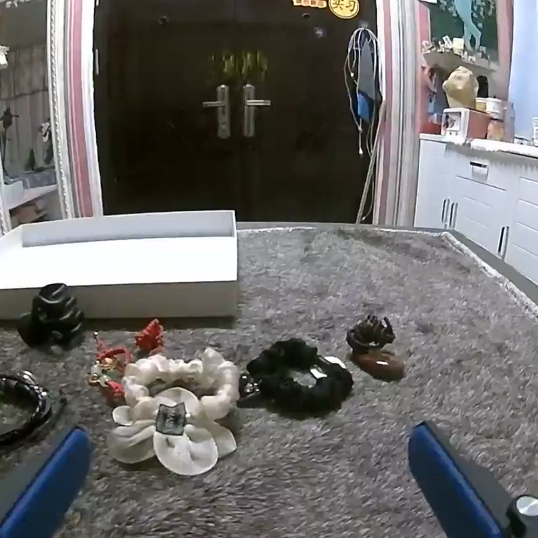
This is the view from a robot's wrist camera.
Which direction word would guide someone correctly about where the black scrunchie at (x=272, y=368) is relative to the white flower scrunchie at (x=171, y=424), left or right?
Right

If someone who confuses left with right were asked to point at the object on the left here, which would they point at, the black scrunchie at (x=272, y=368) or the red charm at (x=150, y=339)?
The black scrunchie

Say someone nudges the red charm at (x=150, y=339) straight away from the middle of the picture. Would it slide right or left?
Left

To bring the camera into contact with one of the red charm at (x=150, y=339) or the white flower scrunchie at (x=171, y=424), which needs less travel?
The white flower scrunchie

